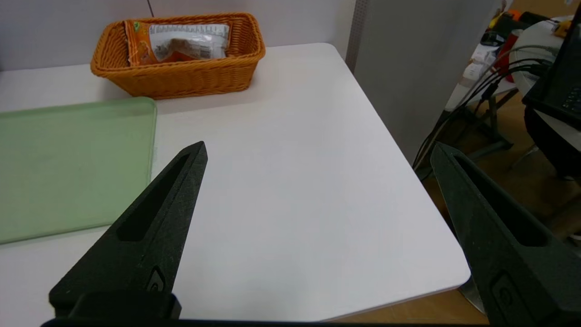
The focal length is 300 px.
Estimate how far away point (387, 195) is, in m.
0.433
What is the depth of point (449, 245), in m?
0.383
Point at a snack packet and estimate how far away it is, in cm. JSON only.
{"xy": [162, 43], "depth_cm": 55.7}
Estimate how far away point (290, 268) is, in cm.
35.9
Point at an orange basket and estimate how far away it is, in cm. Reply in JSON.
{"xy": [210, 76], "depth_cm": 53.0}
